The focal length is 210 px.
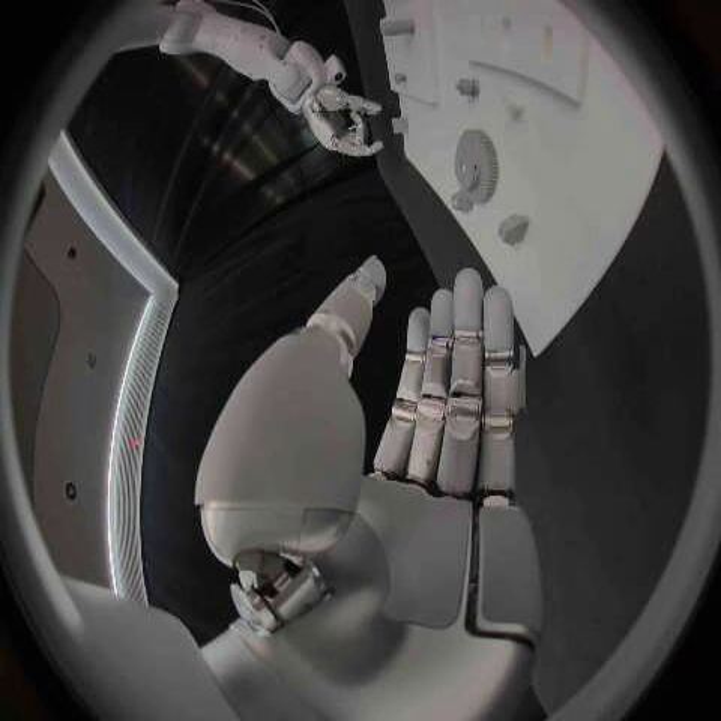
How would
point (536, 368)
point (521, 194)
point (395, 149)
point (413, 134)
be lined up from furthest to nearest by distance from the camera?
1. point (395, 149)
2. point (413, 134)
3. point (536, 368)
4. point (521, 194)

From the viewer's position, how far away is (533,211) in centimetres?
11.3

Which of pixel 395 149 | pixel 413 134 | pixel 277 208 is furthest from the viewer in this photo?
pixel 277 208

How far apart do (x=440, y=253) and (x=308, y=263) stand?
0.76 m

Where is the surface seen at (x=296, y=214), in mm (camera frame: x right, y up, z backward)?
(-431, 746, -1137)

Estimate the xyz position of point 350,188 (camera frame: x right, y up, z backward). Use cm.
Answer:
(-8.7, 85.7, -110.6)

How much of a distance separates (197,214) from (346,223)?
3.436 feet

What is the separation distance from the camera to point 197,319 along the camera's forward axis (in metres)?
1.08

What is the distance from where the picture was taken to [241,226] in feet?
3.88

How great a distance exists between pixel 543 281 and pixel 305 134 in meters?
1.32

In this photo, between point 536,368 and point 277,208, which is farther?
point 277,208

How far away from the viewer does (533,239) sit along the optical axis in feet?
0.41

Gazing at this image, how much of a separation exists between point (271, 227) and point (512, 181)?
4.606 feet

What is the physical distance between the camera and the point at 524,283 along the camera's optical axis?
15.4 centimetres

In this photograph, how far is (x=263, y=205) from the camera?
1.13 metres

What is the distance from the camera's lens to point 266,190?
105.2cm

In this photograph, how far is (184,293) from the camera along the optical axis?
1.25m

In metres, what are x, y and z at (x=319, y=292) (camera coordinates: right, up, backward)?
(-0.201, 0.244, -0.878)

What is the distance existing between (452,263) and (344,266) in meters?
0.65

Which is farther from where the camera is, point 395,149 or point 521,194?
point 395,149

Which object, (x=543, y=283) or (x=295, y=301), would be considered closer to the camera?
(x=543, y=283)

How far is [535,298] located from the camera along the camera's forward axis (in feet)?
0.48

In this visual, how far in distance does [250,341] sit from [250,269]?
429 mm
